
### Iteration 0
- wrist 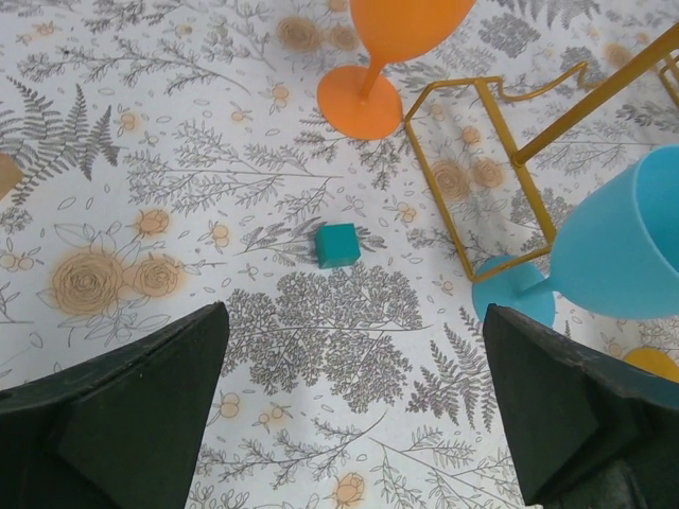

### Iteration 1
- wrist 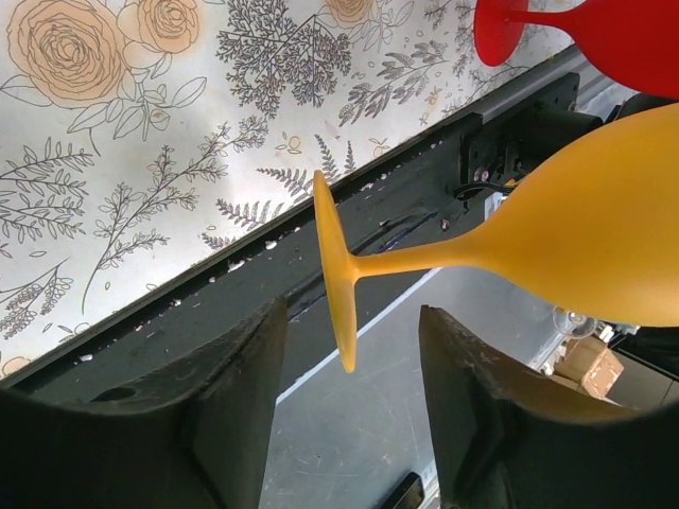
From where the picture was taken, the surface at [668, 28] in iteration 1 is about 0.250 m away.
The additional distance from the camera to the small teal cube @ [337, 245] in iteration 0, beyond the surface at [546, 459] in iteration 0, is 0.220 m.
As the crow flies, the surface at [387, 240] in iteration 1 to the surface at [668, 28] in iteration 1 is 0.220 m.
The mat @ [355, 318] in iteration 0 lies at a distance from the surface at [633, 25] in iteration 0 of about 0.495 m.
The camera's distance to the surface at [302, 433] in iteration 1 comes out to 0.375 m.
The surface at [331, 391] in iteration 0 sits 0.308 m from the camera.
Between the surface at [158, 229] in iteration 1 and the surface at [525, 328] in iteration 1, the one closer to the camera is the surface at [158, 229] in iteration 1.
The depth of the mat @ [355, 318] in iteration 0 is 0.328 m.
